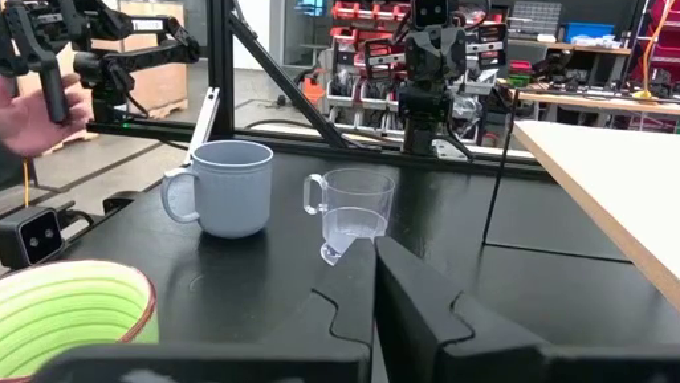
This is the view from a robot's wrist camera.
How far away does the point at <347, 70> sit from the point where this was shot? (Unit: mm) Looks like 2427 millimetres.
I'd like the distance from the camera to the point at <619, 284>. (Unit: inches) Somewhere near 17.1 inches.
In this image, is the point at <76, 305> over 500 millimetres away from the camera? No.
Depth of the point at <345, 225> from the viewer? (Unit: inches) Maybe 17.1 inches.
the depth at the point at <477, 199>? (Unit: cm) It's about 61.4 centimetres away.
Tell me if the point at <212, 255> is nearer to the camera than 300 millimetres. No.
